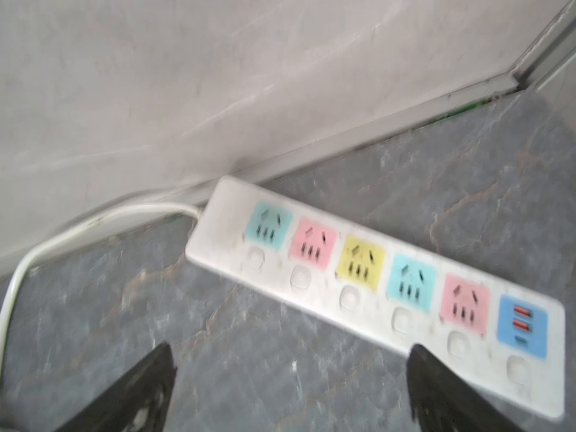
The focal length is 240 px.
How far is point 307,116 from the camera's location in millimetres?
247

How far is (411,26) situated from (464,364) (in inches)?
9.81

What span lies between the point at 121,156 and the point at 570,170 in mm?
438

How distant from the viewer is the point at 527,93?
282 mm

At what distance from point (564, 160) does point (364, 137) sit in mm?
212

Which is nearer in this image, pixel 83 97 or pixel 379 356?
pixel 83 97

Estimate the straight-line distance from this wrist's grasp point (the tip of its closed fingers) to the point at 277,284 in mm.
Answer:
105

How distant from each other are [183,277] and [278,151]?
157mm

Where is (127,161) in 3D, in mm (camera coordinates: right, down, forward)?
(-137, -43, 210)

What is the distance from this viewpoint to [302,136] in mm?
270

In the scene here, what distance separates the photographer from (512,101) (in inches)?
11.00

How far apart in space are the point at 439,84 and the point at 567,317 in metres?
0.25

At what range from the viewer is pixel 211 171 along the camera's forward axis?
0.868ft

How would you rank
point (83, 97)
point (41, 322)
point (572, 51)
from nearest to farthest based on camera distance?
1. point (83, 97)
2. point (41, 322)
3. point (572, 51)

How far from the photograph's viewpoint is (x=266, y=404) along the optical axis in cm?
19.4

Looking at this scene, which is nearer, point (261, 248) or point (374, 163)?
point (261, 248)

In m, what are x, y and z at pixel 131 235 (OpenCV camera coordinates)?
(-0.156, 0.018, 0.245)

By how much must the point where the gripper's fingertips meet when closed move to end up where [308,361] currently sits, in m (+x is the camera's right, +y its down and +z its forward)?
(0.014, 0.064, 0.109)

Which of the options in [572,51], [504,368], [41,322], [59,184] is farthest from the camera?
[572,51]

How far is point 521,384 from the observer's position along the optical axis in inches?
6.68

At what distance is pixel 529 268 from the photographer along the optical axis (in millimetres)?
220

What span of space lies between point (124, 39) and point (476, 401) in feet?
0.67

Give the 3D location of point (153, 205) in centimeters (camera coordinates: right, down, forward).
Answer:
(-13.6, -1.0, 24.8)

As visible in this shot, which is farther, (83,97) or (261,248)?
(261,248)

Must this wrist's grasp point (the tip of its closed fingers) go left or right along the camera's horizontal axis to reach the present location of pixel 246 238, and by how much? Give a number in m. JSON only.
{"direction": "left", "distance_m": 0.040}

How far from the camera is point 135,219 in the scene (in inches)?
9.85

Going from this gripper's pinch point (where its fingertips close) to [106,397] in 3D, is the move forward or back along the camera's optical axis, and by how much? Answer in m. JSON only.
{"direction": "back", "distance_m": 0.026}
